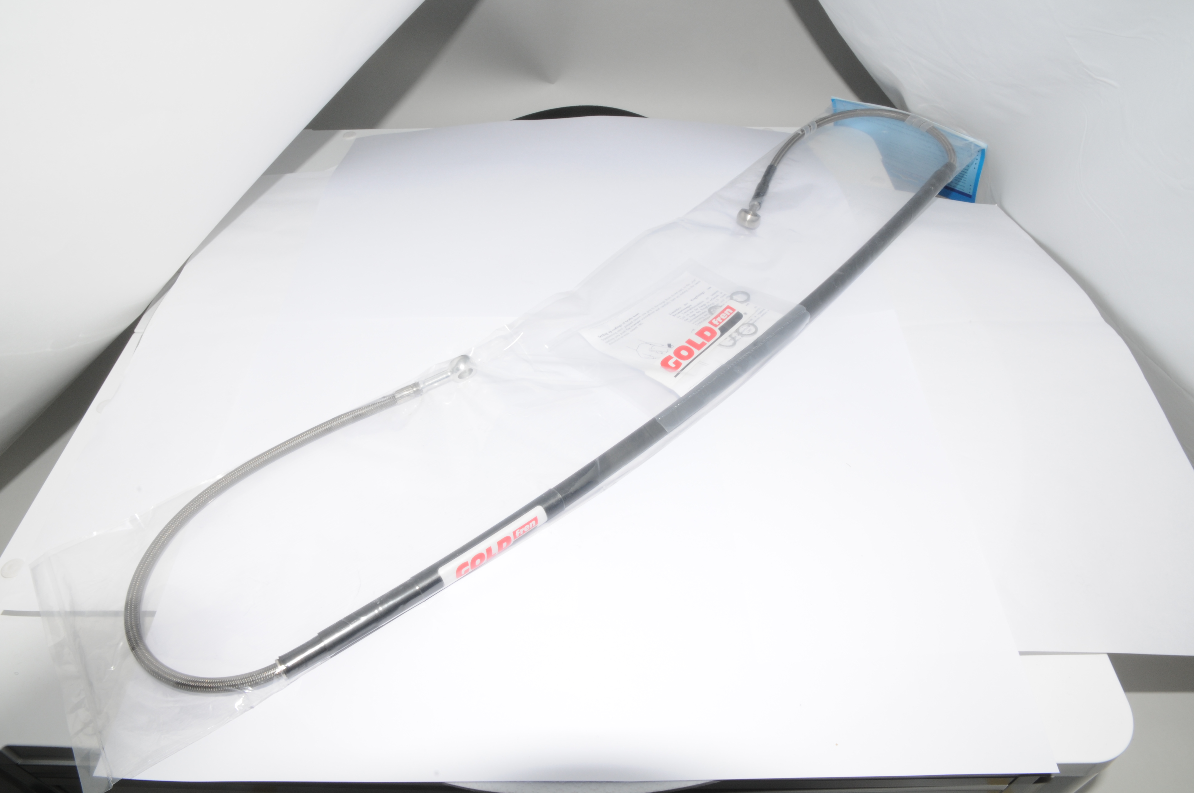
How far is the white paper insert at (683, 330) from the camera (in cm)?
52.2
